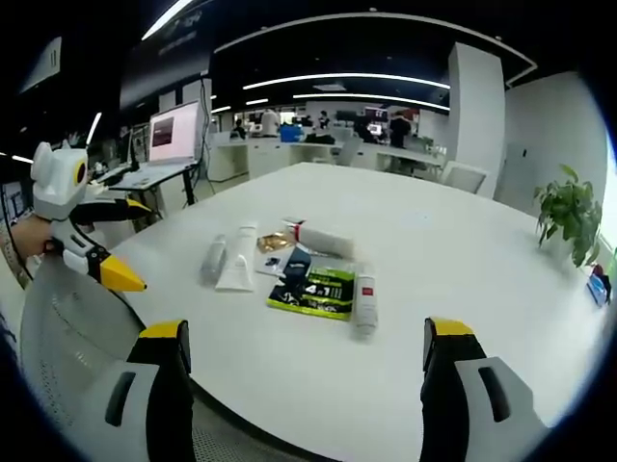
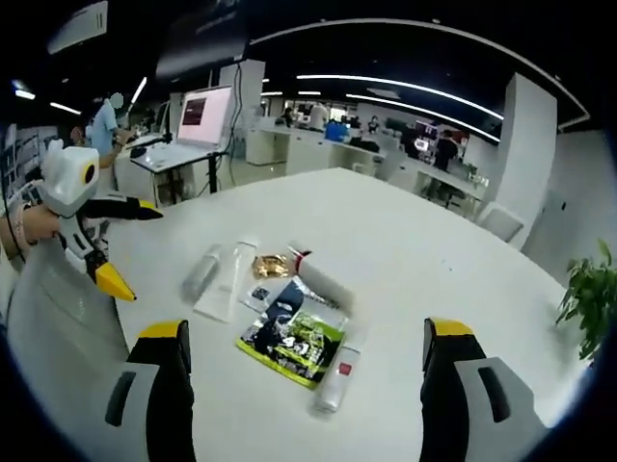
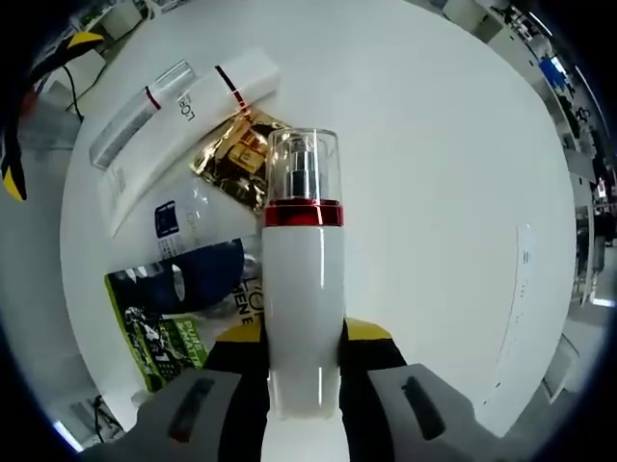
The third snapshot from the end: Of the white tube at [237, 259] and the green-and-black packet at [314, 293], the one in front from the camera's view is the green-and-black packet.
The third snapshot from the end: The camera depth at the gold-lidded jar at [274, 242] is 16 in.
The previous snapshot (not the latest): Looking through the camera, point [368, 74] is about 139 in away.
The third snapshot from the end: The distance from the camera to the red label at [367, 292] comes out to 10 in.
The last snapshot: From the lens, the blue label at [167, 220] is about 5 in away.
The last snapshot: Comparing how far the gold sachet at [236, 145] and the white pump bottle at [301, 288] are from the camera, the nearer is the white pump bottle.
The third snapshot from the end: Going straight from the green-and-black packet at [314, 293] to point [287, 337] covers 3 in.
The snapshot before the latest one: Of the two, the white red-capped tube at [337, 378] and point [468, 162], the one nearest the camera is the white red-capped tube at [337, 378].
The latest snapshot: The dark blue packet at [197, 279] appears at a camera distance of 5 in.
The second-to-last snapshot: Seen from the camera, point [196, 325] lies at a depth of 9 in.
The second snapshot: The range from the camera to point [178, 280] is 12 in.
